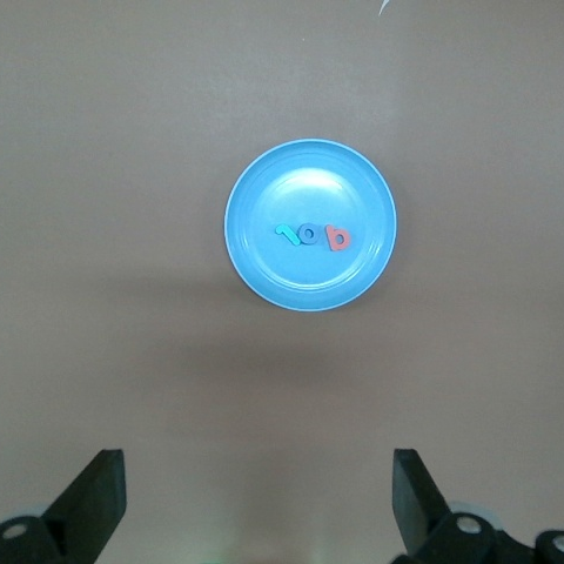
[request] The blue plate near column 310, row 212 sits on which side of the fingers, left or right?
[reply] Right.
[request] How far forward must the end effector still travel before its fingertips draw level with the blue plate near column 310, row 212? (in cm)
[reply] Around 38.6 cm to go.
